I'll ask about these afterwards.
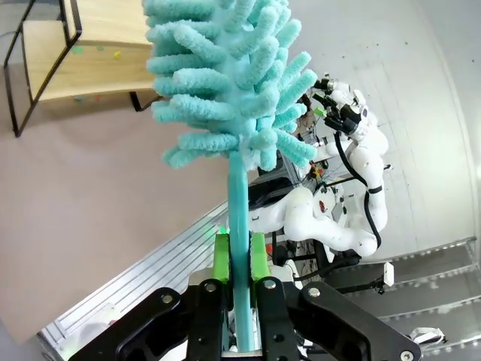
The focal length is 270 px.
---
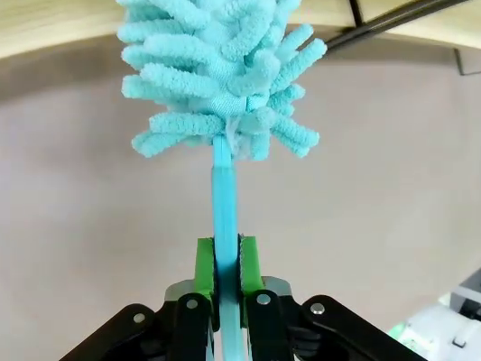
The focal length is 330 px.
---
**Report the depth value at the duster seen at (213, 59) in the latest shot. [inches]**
Around 4.7 inches

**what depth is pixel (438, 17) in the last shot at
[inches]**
Around 9.2 inches

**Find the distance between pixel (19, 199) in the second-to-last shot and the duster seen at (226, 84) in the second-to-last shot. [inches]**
Around 22.4 inches

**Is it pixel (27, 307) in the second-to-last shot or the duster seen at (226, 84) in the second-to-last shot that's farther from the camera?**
Pixel (27, 307) in the second-to-last shot

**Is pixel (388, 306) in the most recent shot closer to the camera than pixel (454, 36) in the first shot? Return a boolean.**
True

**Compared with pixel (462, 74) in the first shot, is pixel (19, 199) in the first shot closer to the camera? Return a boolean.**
True

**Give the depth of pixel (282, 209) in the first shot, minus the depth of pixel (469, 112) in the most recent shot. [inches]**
25.0 inches

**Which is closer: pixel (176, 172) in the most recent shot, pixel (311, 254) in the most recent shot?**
Pixel (176, 172) in the most recent shot

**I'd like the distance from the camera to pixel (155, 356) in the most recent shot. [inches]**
Around 3.9 inches

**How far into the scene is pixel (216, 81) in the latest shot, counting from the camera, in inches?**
Around 4.8 inches

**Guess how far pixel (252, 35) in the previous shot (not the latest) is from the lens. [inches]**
Around 4.3 inches

